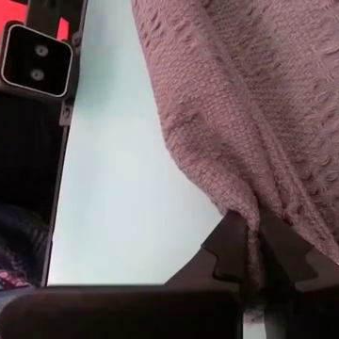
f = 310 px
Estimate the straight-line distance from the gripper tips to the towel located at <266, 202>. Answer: 1.1 centimetres
